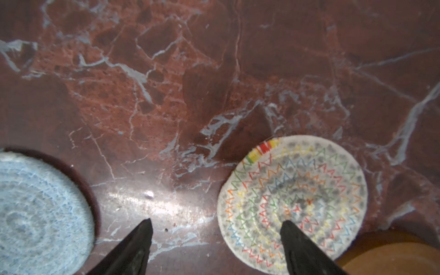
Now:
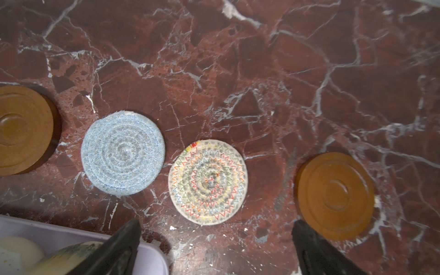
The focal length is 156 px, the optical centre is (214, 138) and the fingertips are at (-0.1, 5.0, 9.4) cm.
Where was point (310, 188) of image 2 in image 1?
out of view
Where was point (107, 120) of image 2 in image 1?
out of view
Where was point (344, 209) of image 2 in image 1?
out of view
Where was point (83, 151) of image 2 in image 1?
out of view
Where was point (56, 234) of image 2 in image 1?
out of view
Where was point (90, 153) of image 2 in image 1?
out of view
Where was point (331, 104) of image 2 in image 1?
[433, 140]
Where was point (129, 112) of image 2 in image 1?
[10, 155]
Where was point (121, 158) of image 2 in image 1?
[18, 236]
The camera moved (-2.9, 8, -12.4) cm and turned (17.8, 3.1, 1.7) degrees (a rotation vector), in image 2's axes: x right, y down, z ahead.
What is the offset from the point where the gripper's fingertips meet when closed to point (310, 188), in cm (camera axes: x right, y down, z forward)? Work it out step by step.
Same point in image 1: out of view, so can't triangulate
Depth by eye ≈ 21.1 cm
Right of the camera ≈ 13.2 cm
Down from the camera ≈ 6.4 cm
From the fingertips = (right, down, depth) - fingertips = (13.2, 6.4, 21.1) - (-0.1, 5.0, 9.4) = (13.3, 1.4, 11.7) cm
Between the fingers? no
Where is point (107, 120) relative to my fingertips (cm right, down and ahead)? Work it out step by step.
Same point in image 1: out of view, so can't triangulate
Depth by eye ≈ 21.0 cm
Right of the camera = (x - centre x) · depth / focal length = (107 - 214) · 21.0 / 156 = -14.4 cm
Down from the camera = (y - centre y) · depth / focal length = (120 - 138) · 21.0 / 156 = -2.4 cm
From the fingertips = (right, down, depth) - fingertips = (-14.4, -2.4, 21.0) - (-0.1, 5.0, 9.4) = (-14.3, -7.4, 11.6) cm
Between the fingers? no
